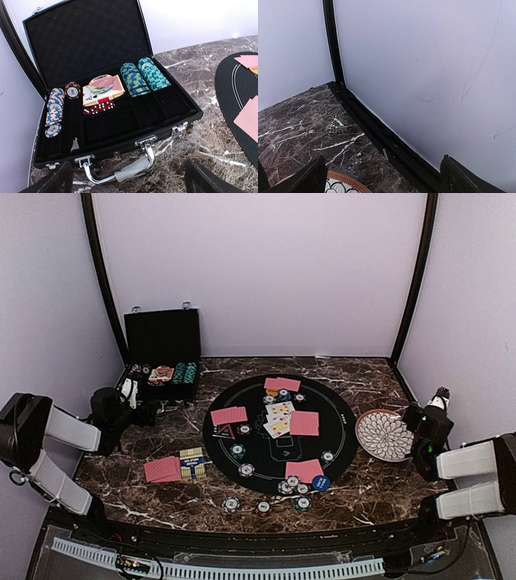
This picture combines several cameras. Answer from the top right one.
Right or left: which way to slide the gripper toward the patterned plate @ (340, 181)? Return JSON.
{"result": "left"}

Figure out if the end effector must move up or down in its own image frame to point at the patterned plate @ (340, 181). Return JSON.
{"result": "down"}

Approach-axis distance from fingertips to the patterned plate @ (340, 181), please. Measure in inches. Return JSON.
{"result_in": 1.4}

